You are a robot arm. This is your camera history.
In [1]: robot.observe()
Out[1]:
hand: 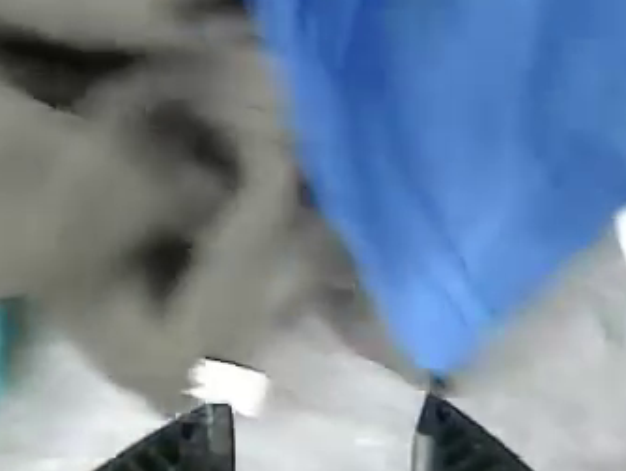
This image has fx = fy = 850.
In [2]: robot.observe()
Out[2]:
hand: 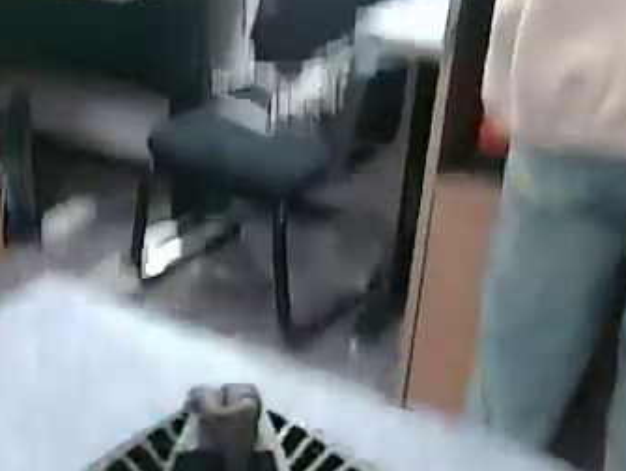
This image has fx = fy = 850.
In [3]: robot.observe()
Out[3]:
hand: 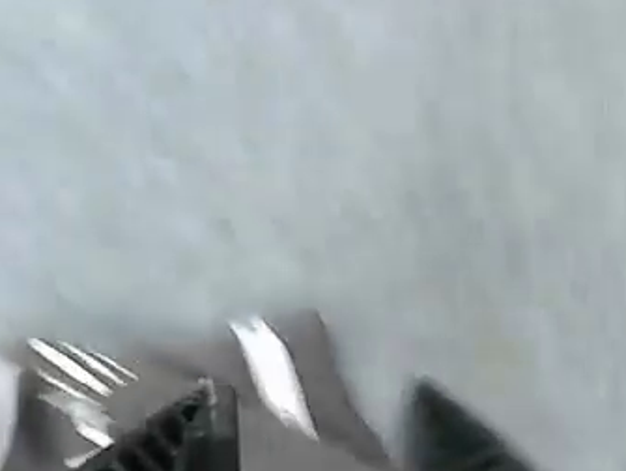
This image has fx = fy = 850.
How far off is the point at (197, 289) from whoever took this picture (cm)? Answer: 28.6 cm.
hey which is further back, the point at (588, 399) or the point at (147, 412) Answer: The point at (588, 399).
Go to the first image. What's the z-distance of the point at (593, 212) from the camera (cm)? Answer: 20.0 cm.
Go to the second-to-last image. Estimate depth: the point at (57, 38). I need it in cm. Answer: 232.1 cm.
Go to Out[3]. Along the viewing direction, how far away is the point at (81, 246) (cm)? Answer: 27.9 cm.
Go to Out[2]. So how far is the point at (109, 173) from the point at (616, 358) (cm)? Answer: 184.3 cm.
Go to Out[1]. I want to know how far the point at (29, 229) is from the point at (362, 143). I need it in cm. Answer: 7.3 cm.
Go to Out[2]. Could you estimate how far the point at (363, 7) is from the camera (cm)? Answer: 188.8 cm.
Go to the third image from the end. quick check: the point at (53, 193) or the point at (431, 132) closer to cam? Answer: The point at (53, 193).
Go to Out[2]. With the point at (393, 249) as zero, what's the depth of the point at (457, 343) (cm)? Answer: -79.3 cm.
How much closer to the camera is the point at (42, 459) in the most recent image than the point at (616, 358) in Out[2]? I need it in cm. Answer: 79.8 cm.
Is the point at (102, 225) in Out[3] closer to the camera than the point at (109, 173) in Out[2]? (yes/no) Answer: Yes.
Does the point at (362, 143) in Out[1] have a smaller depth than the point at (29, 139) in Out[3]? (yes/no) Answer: Yes.
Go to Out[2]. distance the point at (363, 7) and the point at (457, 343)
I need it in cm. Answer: 87.5 cm.
